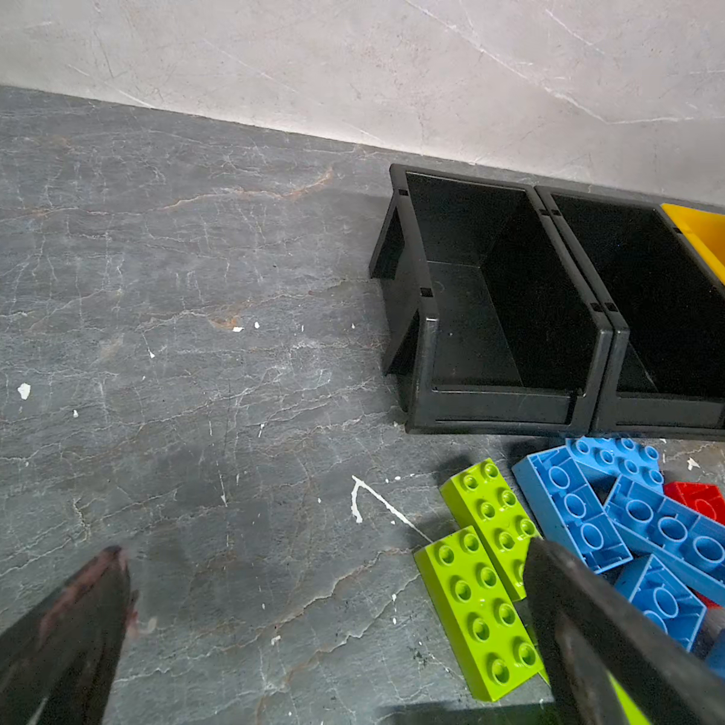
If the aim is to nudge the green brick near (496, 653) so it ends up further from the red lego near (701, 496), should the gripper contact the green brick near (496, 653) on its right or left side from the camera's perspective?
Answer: Right
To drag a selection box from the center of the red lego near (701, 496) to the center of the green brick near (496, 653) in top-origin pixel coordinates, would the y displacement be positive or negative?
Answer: Positive
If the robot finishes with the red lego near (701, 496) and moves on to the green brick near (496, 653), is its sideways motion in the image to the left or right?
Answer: Left
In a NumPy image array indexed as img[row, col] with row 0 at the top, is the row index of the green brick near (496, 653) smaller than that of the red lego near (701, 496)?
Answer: No
